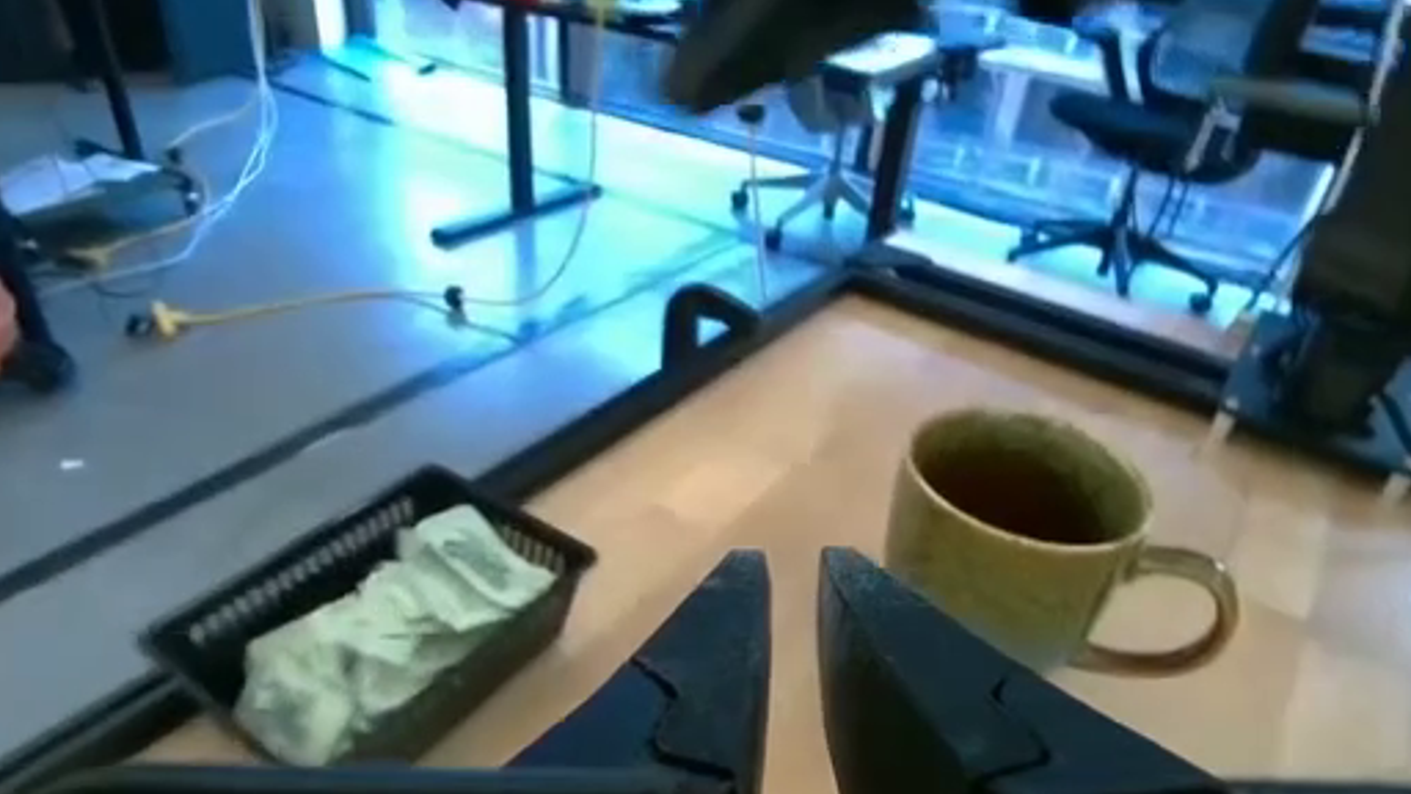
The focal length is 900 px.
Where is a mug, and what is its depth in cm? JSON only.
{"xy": [1021, 508], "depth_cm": 42.6}
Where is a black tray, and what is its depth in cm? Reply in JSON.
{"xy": [194, 643], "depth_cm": 36.5}
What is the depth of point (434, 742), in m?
0.369
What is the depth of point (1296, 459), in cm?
61.0
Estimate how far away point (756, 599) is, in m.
0.089
